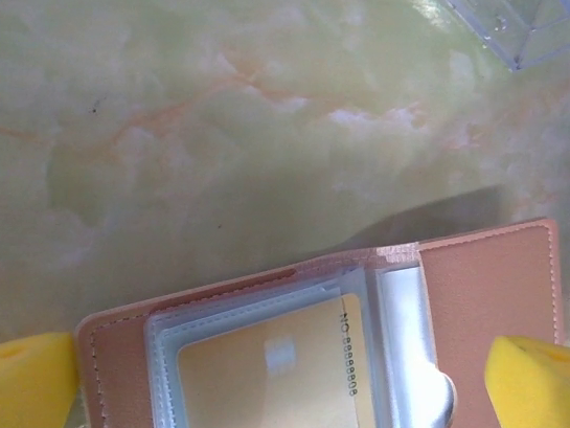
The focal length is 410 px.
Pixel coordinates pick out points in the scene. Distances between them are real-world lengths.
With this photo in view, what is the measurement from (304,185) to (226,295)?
0.136ft

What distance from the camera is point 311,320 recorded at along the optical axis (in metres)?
0.12

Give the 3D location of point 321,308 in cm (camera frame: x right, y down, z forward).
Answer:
(1.0, 2.6, 11.7)

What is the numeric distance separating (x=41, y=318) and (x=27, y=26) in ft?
0.23

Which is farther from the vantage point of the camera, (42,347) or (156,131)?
(156,131)

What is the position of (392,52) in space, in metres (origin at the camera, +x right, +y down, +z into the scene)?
(0.038, -0.057, 0.144)

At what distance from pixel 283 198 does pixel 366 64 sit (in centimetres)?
5.6

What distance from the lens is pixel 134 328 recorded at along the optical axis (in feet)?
0.33

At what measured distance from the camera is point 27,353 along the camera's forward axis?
3.12 inches

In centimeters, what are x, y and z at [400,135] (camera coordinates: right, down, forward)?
(4.1, -2.8, 14.5)

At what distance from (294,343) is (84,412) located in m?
0.06

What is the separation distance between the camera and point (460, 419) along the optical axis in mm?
136

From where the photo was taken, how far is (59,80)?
0.317ft

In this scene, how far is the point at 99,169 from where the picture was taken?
0.10m

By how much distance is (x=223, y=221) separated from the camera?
4.56 inches

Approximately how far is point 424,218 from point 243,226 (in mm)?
70

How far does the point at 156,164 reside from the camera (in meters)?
0.11

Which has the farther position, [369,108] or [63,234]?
[369,108]

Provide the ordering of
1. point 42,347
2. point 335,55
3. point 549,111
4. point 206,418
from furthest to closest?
1. point 549,111
2. point 335,55
3. point 206,418
4. point 42,347

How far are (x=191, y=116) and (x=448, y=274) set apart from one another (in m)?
0.09

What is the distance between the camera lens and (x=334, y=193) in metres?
0.13

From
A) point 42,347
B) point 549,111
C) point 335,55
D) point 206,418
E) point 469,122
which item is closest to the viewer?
point 42,347
